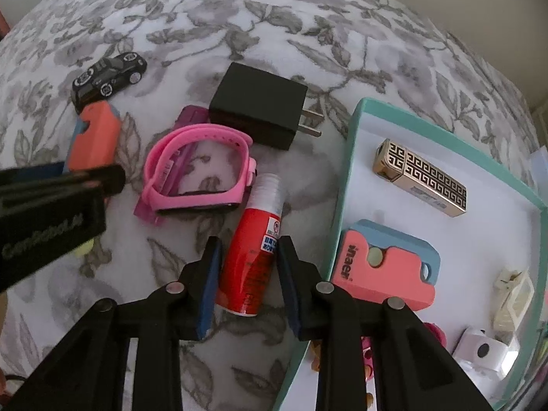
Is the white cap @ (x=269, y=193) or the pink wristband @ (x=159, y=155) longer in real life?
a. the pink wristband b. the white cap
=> a
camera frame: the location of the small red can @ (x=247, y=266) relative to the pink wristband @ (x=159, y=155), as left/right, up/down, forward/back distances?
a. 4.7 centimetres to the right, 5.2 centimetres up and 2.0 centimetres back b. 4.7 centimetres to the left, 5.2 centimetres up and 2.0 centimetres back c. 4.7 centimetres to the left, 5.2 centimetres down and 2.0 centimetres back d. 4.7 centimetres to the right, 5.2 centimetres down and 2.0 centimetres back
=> d
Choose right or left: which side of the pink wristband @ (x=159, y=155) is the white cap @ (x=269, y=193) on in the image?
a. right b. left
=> a
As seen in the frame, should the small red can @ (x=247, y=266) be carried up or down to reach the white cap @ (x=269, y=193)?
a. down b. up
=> b
